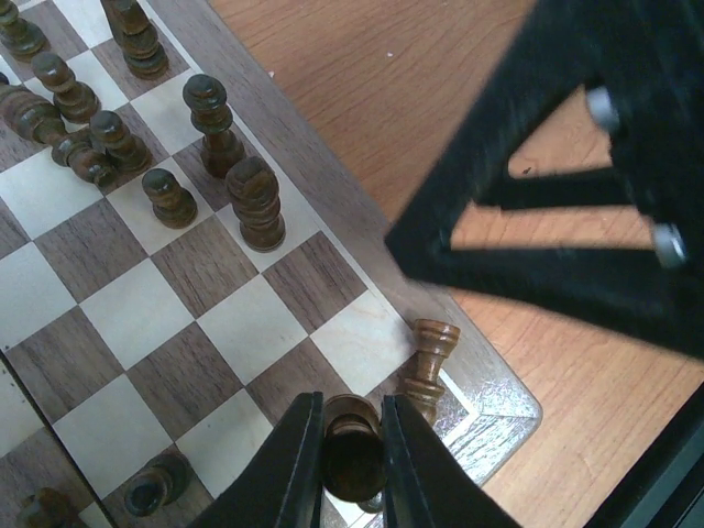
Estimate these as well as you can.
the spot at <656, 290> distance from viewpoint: 72 mm.
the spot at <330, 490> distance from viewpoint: 84 mm.
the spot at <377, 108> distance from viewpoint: 219 mm.
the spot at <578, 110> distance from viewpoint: 233 mm.
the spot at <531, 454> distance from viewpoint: 187 mm.
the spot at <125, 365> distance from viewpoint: 153 mm.
